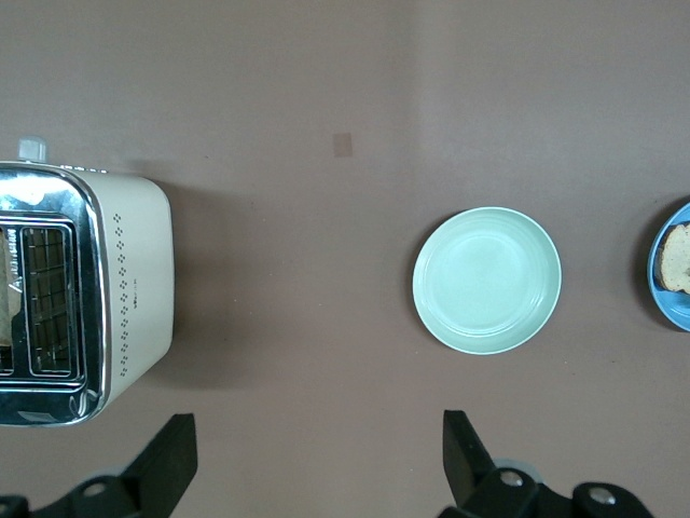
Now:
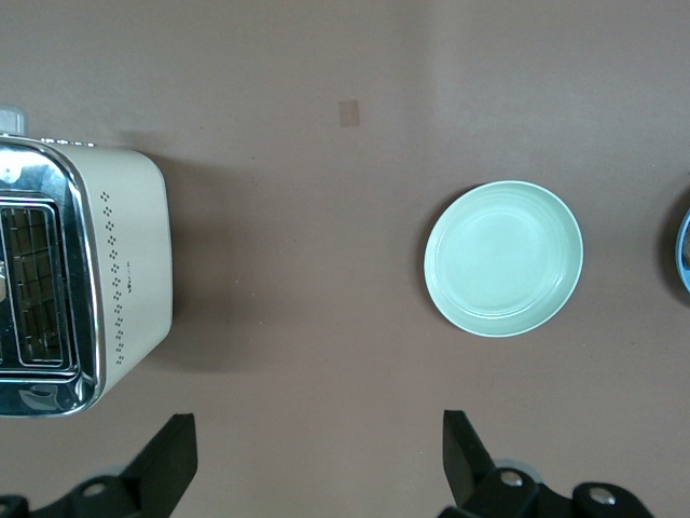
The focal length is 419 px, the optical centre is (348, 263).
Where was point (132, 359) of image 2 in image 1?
[134, 373]
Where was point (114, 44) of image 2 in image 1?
[128, 81]
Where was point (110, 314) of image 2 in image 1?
[117, 327]
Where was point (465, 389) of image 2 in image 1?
[453, 406]
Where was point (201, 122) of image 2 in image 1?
[205, 152]
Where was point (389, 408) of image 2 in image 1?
[381, 425]
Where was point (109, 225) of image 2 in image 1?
[120, 244]
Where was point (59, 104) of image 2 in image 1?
[74, 134]
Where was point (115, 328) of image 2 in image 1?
[121, 341]
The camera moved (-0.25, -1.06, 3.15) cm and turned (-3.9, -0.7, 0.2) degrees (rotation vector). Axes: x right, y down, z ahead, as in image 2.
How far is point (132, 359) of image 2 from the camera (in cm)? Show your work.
In image 1: (134, 373)
Lens distortion: small
Corrected for the turn = (134, 373) rotated by (3.9, 0.7, -0.2) degrees = (144, 343)
Disparity in y = 343 − 359 = -16 px
Pixels from centre = 343 − 263 = 80 px
Depth = (focal length × move down − pixels from centre × move ahead) ÷ disparity = (419 × (-1.06) − 80 × 3.15) ÷ (-16) = (-444.14 − 252) ÷ (-16) = -696.14 ÷ (-16) = 43.5 cm
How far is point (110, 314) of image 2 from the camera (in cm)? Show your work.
In image 1: (117, 327)
Lens distortion: small
Corrected for the turn = (117, 327) rotated by (3.9, 0.7, -0.2) degrees = (126, 299)
Disparity in x = 126 − 110 = 16 px
Pixels from centre = 126 − 348 = -222 px
Depth = (focal length × move right − pixels from centre × move ahead) ÷ disparity = (419 × (-0.25) − (-222) × 3.15) ÷ 16 = (-104.75 − (-699.3)) ÷ 16 = 594.55 ÷ 16 = 37.2 cm
